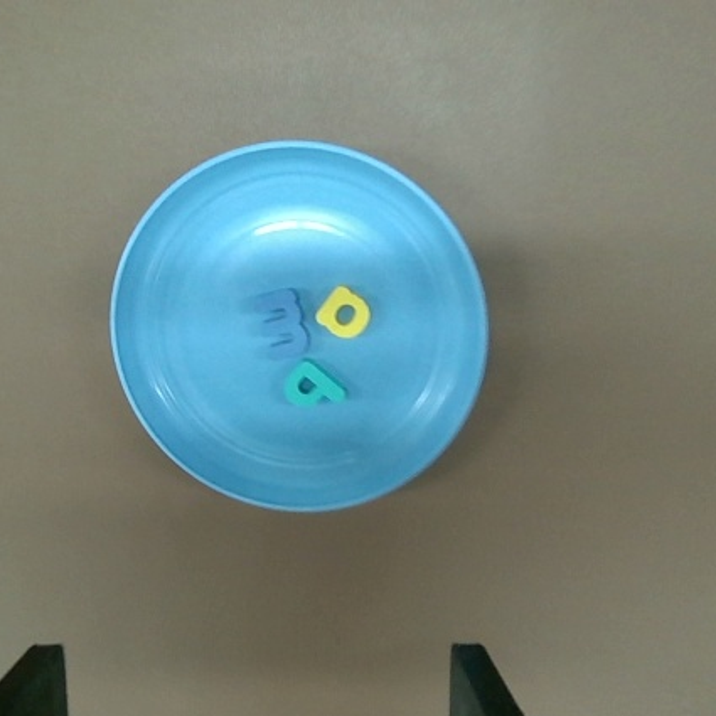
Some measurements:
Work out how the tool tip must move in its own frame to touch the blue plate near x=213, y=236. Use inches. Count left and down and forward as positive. 1.4, -5.4, 7.5
